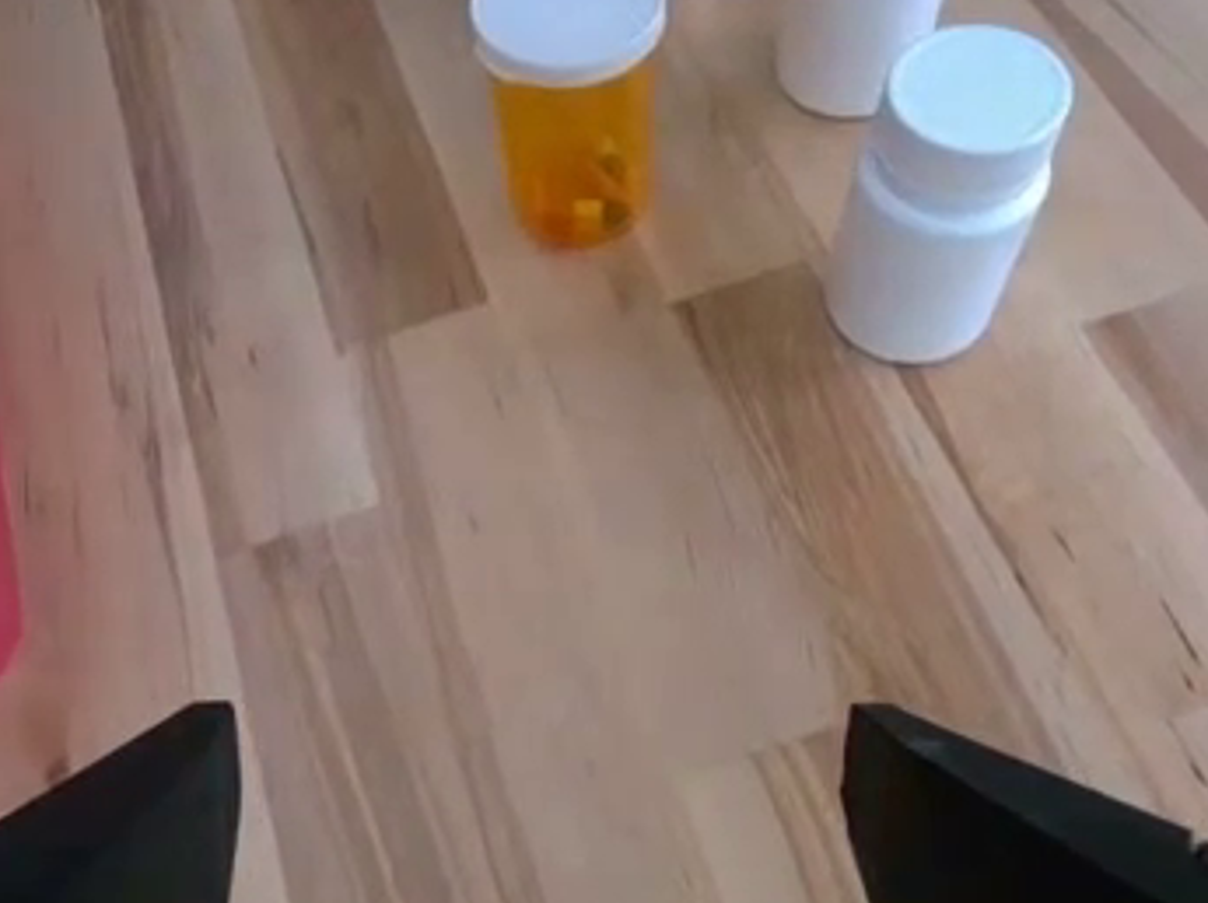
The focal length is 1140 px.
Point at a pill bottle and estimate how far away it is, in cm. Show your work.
Location: (565, 5)
Edge pixels: (495, 89), (653, 89)
Size in pixels = 653 − 495 = 158 px
True size ≈ 3.7 cm
Distance from the camera = focal length × true size / size in pixels = 1140 × 3.7 / 158 = 26.7 cm
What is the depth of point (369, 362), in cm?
30.4
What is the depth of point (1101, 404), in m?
0.269
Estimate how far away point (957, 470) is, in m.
0.267
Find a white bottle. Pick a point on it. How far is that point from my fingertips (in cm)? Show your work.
Where the fingertips would meet: at (561, 745), depth ≈ 10.9 cm
White bottle: at (957, 162), depth ≈ 22.3 cm
Forward = object depth − fingertip depth = 22.3 − 10.9 = 11.4 cm
Right of the fingertips ≈ 9.0 cm
Down from the fingertips ≈ -9.6 cm
Straight-line distance = √(forward² + right² + down²) = √(11.4² + 9.0² + (-9.6)²) = 17.4 cm
